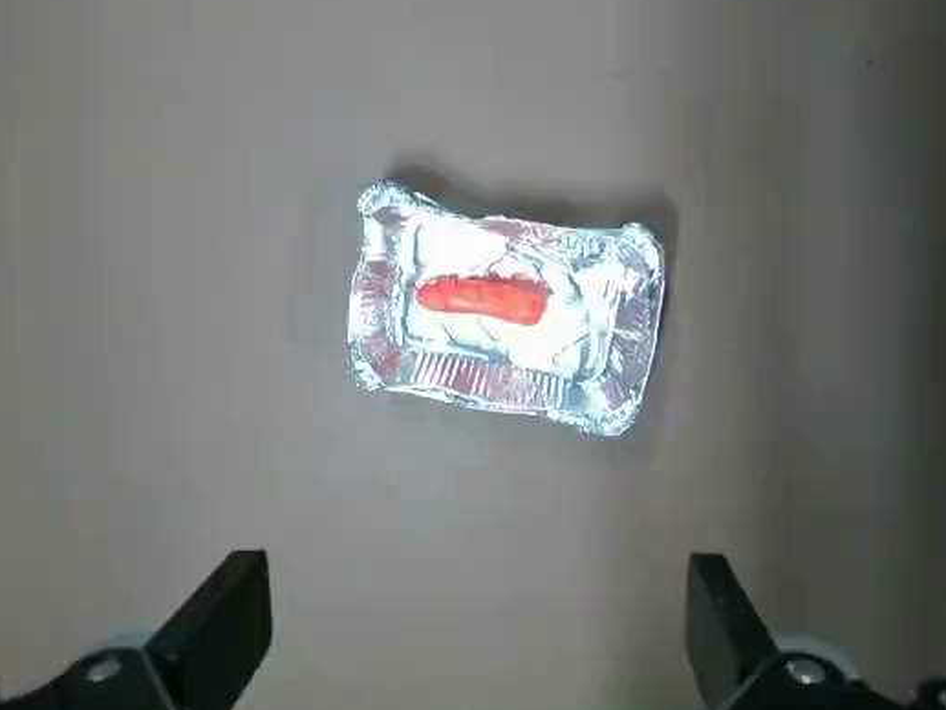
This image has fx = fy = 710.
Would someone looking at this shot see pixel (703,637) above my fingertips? no
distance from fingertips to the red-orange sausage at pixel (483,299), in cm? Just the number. 37.9
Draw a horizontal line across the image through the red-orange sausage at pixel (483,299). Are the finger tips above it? no
